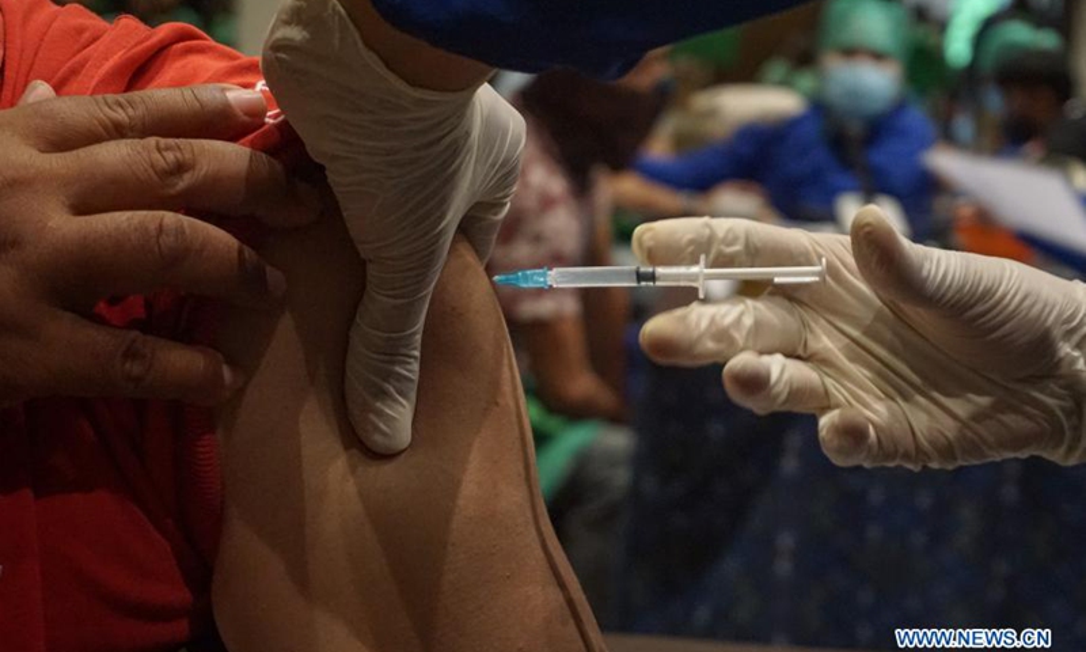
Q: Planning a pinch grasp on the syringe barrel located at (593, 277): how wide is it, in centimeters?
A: 0.6
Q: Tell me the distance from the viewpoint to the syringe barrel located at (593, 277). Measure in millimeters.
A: 663
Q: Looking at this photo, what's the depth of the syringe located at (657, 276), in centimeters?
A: 67.1
